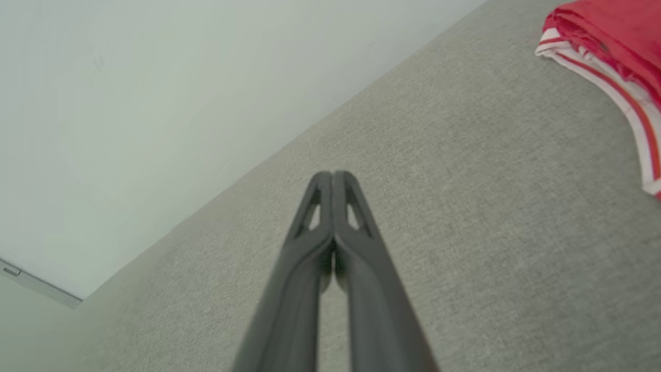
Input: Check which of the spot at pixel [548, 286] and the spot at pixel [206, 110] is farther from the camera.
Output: the spot at pixel [206, 110]
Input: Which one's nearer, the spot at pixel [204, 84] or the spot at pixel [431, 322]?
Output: the spot at pixel [431, 322]
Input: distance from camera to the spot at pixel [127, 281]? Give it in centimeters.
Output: 54.7 cm
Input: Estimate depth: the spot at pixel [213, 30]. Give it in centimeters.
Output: 58.0 cm
